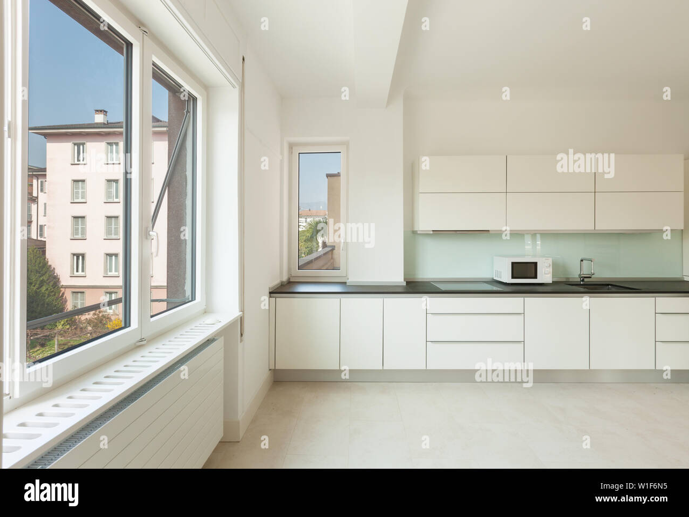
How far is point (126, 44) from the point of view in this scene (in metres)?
1.63

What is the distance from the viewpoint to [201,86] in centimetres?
233

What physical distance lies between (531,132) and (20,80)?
4070 mm

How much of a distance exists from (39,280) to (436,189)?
309cm

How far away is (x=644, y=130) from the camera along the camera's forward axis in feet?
12.4

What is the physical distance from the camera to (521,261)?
11.5 feet

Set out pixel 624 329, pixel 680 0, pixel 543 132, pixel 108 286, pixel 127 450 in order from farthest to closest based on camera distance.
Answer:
pixel 543 132, pixel 624 329, pixel 680 0, pixel 108 286, pixel 127 450

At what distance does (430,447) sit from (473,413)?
0.64 metres

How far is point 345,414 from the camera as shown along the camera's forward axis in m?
2.71

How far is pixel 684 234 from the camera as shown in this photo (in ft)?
12.5

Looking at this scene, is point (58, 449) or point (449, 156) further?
point (449, 156)

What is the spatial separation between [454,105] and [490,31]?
1.31 m

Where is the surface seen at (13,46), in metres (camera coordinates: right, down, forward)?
(-0.95, -0.61, 1.05)

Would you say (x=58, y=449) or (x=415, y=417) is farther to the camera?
(x=415, y=417)

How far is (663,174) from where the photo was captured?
345 cm

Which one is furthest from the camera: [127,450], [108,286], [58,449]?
[108,286]

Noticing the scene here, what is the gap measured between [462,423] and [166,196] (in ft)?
7.94

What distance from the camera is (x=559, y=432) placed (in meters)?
2.44

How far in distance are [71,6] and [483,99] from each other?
352cm

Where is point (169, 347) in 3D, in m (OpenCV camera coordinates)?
(-0.80, 0.41, 1.67)

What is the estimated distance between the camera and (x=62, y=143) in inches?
49.1

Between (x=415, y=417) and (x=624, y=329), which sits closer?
(x=415, y=417)

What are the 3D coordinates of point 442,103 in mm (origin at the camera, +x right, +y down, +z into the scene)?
(1023, -1621, 3819)
